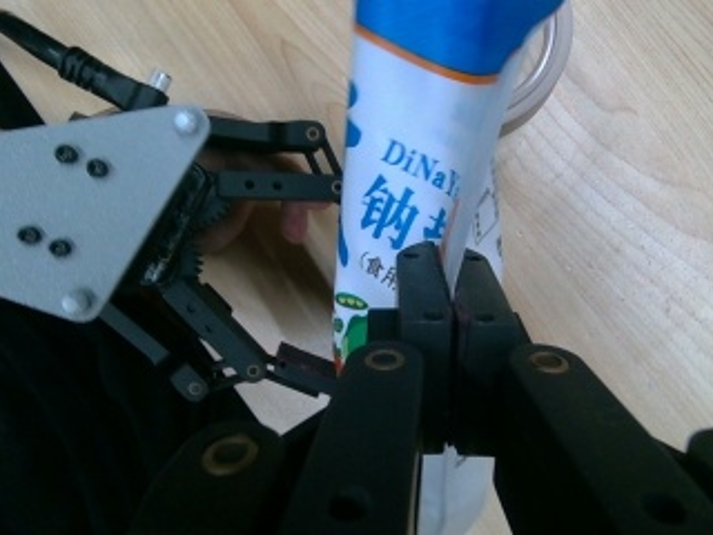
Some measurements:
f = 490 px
Need depth of the spot at pixel x=709, y=371 from the camera. No need to be exact. Tell me briefly. Answer: Estimated at 24 cm.
Is the spot at pixel x=319, y=148 nearer the camera than the spot at pixel x=531, y=509, or is it the reverse? Tell me briefly. Answer: The spot at pixel x=531, y=509 is closer.
What depth does the camera see the spot at pixel x=304, y=273 at? No need to be exact. Tell me briefly. Answer: It's 27 cm away.
Which is closer: the spot at pixel x=12, y=261, the spot at pixel x=366, y=362? Tell me briefly. Answer: Closer: the spot at pixel x=366, y=362
Say how far the spot at pixel x=709, y=371 is from the spot at pixel x=531, y=509. No need to be exact. Tell me briefly. Answer: ~24 cm
